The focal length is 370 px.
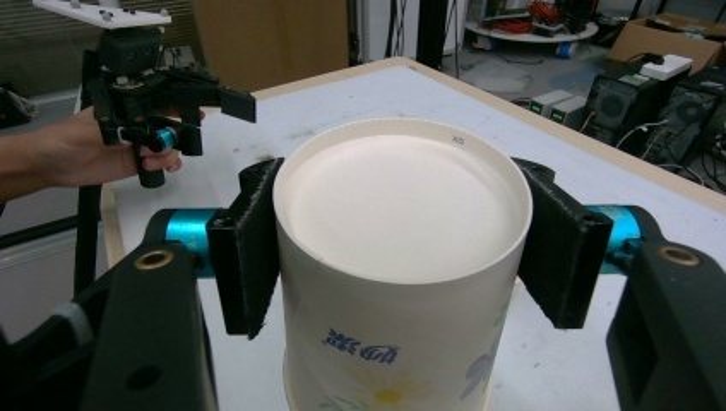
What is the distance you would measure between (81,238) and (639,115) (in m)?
1.742

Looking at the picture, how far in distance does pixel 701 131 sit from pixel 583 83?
0.938 metres

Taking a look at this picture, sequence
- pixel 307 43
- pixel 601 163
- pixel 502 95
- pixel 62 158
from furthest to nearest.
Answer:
1. pixel 502 95
2. pixel 307 43
3. pixel 601 163
4. pixel 62 158

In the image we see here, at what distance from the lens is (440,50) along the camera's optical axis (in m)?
1.434

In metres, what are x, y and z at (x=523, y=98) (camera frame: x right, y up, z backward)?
(0.890, 0.596, -2.049)

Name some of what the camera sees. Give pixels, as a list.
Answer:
- cup [403, 225]

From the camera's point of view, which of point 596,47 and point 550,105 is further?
point 596,47

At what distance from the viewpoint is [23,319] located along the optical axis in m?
1.020

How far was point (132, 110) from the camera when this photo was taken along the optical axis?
0.288 m

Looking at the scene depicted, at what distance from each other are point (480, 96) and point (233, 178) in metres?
0.427

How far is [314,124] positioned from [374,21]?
5.262 feet

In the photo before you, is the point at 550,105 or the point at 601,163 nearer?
the point at 601,163

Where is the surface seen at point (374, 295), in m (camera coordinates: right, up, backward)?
(0.002, -0.017, -0.071)

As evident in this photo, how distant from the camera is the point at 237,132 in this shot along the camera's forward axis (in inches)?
20.19

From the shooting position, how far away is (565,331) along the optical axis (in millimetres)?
270

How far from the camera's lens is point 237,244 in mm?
76

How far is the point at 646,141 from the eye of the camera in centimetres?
149.7

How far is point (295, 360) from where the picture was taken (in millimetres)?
101
